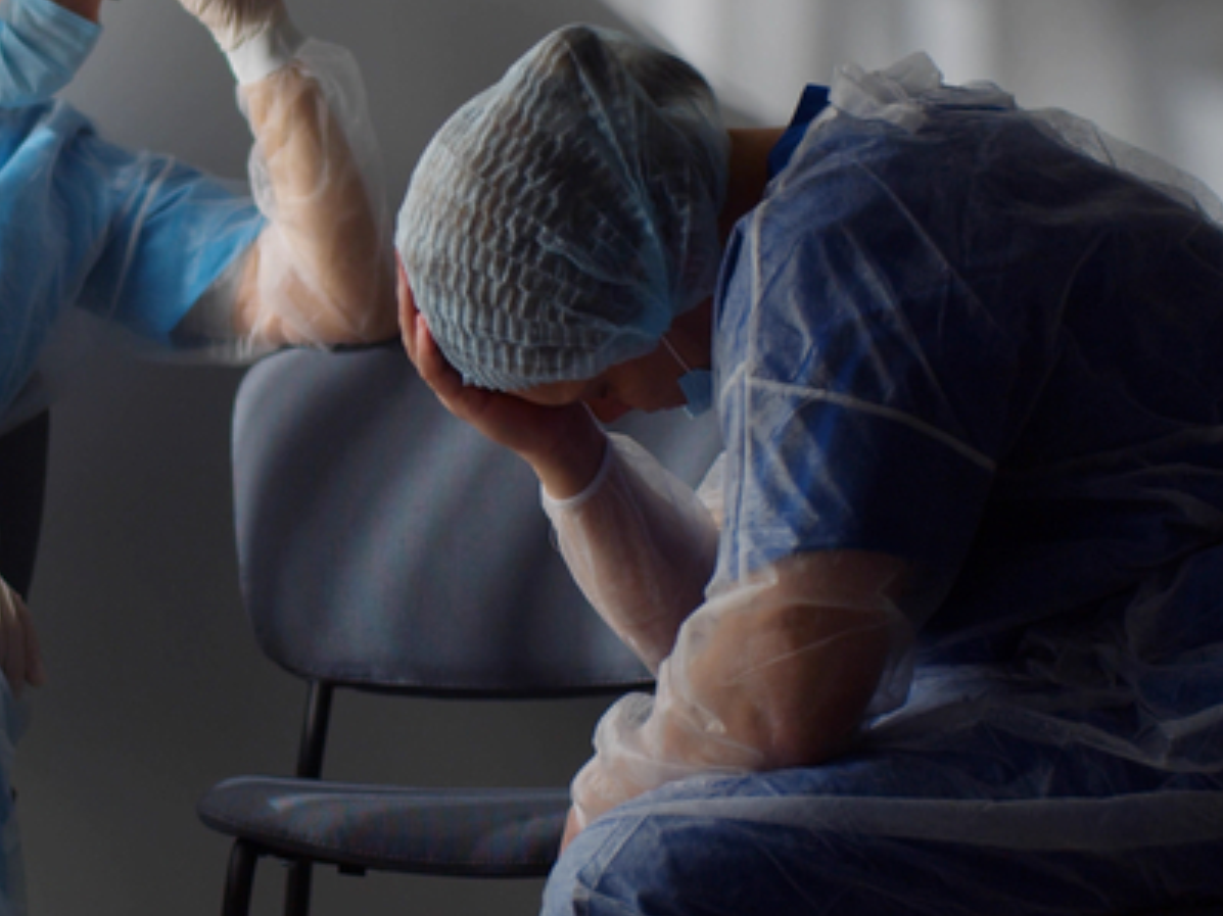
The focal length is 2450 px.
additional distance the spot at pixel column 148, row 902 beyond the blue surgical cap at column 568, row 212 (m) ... 0.83
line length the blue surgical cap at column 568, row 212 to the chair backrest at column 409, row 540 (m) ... 0.66
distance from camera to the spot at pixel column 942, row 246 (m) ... 1.64
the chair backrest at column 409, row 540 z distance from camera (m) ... 2.31
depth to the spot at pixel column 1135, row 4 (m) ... 2.52
